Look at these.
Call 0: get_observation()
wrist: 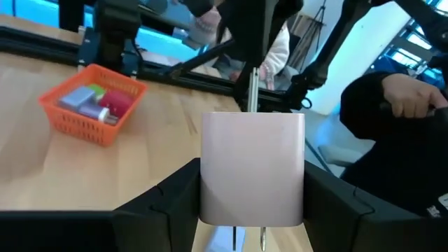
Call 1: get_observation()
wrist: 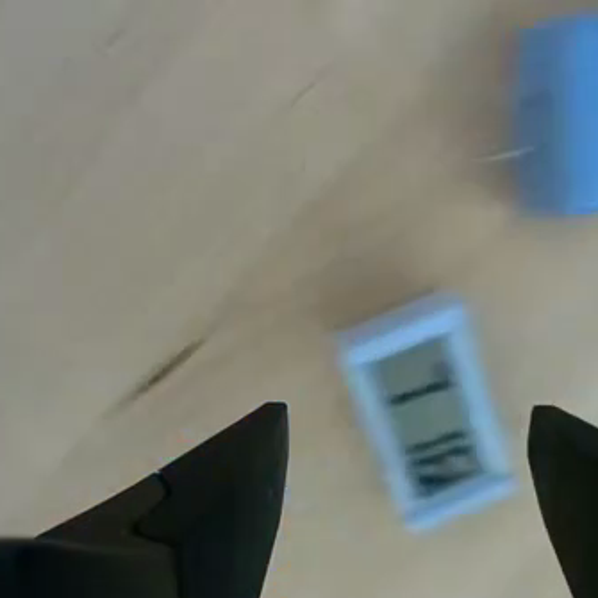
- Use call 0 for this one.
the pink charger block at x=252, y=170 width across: 1.6 inches.
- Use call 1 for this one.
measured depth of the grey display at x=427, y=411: 6.3 inches.
